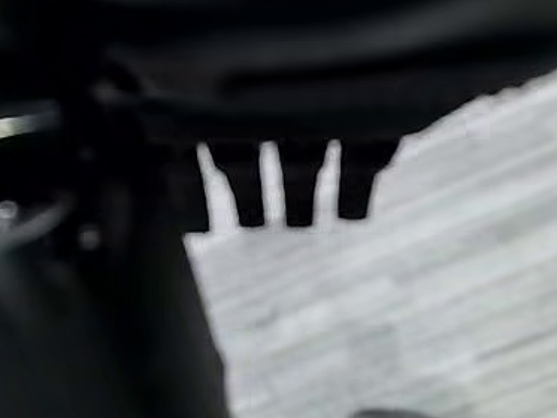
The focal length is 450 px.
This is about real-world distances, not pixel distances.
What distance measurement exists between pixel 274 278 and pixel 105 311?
0.58 meters

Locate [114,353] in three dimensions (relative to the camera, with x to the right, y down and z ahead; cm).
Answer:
(-3.1, 2.7, 8.5)

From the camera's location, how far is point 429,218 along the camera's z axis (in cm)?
62.9

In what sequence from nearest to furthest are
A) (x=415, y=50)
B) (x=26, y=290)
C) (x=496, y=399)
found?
(x=415, y=50) → (x=26, y=290) → (x=496, y=399)

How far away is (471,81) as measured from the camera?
0.197 feet

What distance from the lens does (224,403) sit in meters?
0.11

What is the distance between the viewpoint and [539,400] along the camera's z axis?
562 millimetres

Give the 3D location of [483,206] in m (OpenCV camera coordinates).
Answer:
(0.287, -0.003, 0.620)

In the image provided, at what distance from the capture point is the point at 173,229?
0.296 ft

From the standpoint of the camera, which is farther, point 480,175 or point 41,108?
point 480,175

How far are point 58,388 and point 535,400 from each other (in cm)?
64.4

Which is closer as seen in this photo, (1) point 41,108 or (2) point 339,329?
(1) point 41,108

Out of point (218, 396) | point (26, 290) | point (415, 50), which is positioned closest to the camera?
point (415, 50)

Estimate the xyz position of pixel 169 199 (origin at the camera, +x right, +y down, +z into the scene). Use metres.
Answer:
(-0.022, -0.002, 0.090)

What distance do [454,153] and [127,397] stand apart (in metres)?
0.63

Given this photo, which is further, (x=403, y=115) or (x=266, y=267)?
(x=266, y=267)

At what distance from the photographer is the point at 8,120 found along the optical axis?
0.216ft

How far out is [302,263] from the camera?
0.65m

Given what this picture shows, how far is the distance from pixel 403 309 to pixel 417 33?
60.1 centimetres

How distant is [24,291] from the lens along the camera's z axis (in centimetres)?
7.4

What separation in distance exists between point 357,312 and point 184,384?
1.807ft

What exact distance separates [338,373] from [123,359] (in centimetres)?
57.4

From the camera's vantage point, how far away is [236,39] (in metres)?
0.05
